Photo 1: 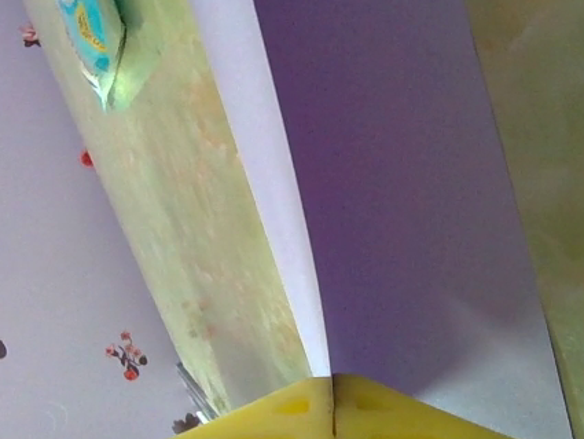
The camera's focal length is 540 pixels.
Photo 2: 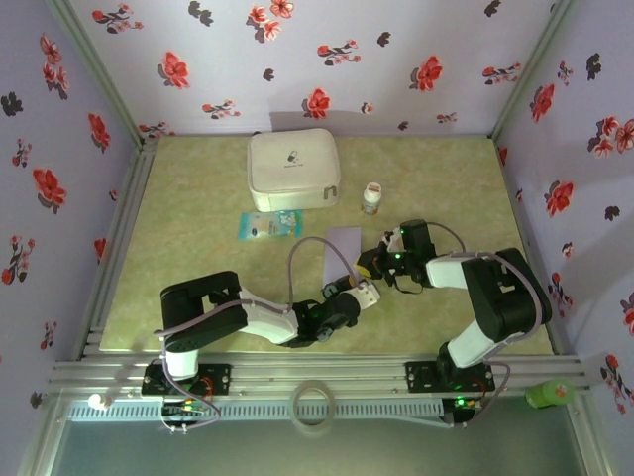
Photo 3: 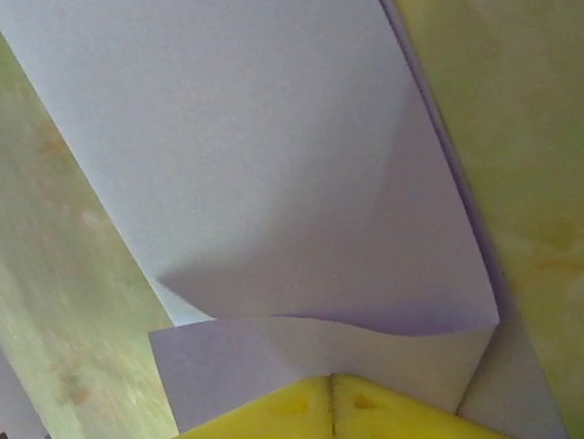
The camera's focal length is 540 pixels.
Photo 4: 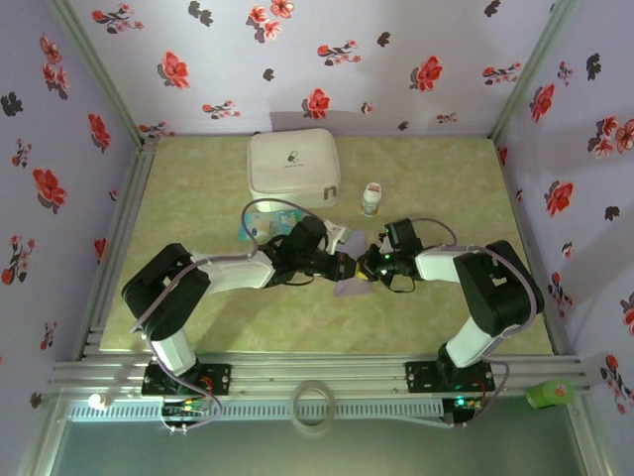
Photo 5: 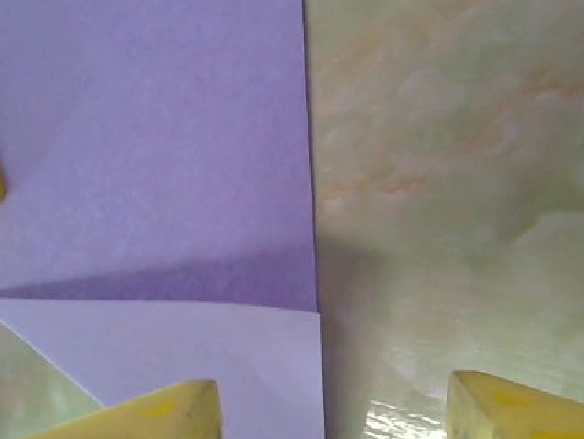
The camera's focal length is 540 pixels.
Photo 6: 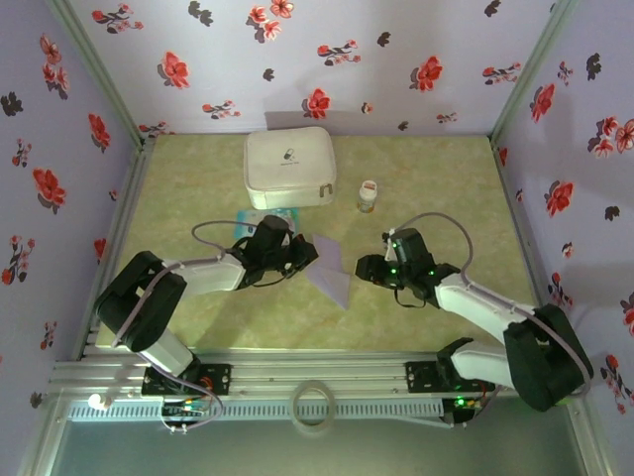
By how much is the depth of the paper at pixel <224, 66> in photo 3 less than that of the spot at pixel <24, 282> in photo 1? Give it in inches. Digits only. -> 25.2
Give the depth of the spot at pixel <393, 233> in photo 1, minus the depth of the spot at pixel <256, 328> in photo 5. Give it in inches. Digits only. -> -2.6
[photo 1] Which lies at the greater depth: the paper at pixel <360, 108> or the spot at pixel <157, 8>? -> spot at pixel <157, 8>
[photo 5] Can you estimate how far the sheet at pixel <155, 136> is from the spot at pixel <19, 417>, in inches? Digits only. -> 9.0
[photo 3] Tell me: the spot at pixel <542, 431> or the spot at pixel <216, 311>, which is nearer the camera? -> spot at pixel <542, 431>
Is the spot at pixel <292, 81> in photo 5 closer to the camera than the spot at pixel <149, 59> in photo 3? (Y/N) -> N
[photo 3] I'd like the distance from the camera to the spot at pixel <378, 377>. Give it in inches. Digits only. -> 3.4
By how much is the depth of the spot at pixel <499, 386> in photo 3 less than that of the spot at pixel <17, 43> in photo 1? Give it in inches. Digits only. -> 25.2
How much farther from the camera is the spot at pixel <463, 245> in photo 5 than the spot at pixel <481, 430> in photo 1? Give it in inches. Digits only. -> 2.6
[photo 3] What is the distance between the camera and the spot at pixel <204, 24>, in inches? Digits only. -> 3.1
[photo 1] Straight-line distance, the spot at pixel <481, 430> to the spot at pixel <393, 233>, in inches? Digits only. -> 1.5
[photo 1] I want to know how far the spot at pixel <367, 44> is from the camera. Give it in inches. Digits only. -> 3.4
